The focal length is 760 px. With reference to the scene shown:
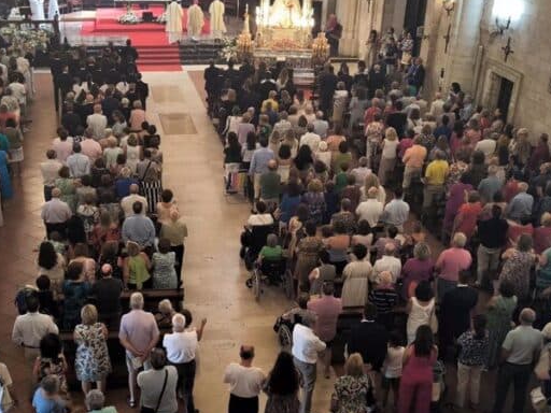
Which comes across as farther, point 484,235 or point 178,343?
point 484,235

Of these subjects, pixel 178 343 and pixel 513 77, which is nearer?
pixel 178 343

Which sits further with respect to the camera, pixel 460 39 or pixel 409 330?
pixel 460 39

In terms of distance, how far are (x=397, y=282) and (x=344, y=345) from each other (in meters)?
1.07

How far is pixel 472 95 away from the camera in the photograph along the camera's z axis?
59.0 feet

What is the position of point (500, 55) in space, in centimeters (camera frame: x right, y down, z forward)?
(480, -322, 1679)

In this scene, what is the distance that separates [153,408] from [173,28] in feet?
68.3

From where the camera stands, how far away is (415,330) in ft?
27.7

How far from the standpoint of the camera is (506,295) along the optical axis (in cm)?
857

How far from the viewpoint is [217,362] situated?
374 inches

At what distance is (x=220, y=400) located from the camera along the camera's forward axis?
28.8 feet

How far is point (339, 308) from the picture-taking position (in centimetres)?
867

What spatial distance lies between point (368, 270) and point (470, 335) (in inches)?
62.4

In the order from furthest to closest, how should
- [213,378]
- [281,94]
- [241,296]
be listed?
1. [281,94]
2. [241,296]
3. [213,378]

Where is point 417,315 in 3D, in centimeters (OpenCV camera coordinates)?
(157, 123, 858)

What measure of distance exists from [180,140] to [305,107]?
3053 millimetres

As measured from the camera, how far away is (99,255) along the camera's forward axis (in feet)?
32.5

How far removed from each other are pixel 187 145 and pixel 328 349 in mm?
8783

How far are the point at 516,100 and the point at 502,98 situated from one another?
3.46ft

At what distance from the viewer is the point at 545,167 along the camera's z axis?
42.1ft

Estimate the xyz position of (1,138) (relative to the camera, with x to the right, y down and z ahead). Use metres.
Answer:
(-4.91, -1.23, 13.25)

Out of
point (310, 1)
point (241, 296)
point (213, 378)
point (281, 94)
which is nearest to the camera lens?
point (213, 378)

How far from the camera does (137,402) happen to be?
337 inches
